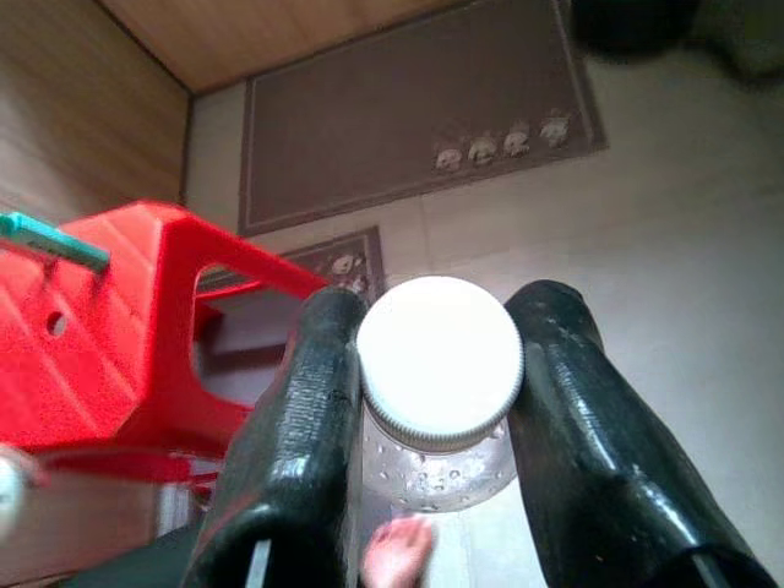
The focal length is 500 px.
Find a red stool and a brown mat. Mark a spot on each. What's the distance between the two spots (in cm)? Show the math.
Red stool: at (110, 317), depth: about 52.2 cm
Brown mat: at (417, 134), depth: about 99.1 cm
Offset across the image: about 48.8 cm
Depth offset = 99.1 - 52.2 = 46.9 cm
Total distance = sqrt(offset across the image^2 + depth offset^2) = sqrt(48.8^2 + 46.9^2) = 67.7 cm
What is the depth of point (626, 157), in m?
0.86
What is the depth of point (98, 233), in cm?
56.7
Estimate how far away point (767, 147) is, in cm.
84.5
